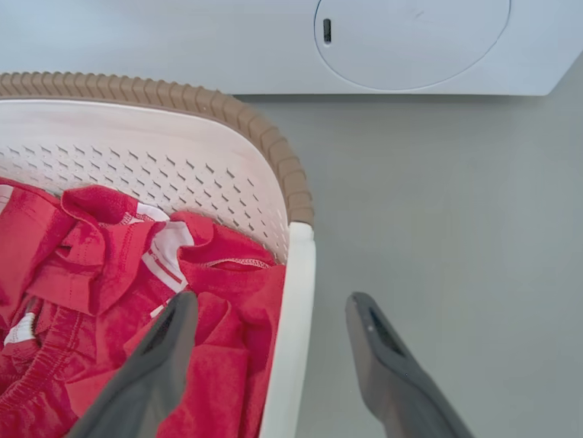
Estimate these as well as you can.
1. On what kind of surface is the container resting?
A plain grey floor
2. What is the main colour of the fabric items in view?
Red
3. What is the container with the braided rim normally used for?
It is normally used for holding and carrying laundry.
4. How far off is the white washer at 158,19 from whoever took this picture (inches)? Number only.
8.6
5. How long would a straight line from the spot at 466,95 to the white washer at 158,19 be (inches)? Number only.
6.9
